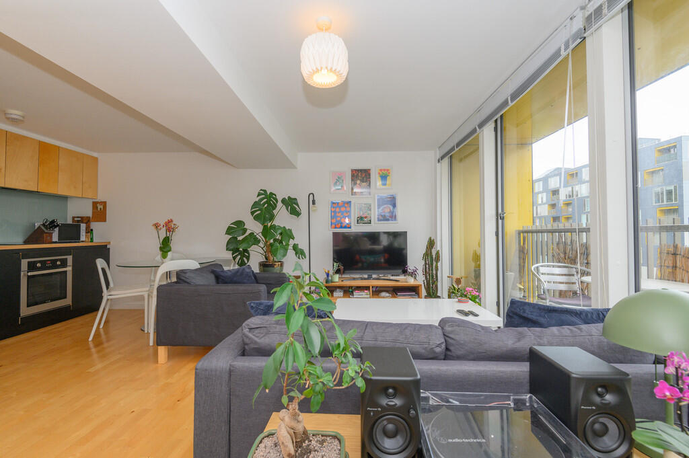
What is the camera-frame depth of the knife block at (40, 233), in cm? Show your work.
Edge pixels: (24, 240), (53, 240)
Physical size across the view ≈ 34.1 cm
Size in the image = 53 - 24 = 29 px
Focal length ≈ 310 px
Depth = focal length · physical size / size in the image = 310 · 34.1 / 29 = 364.5 cm
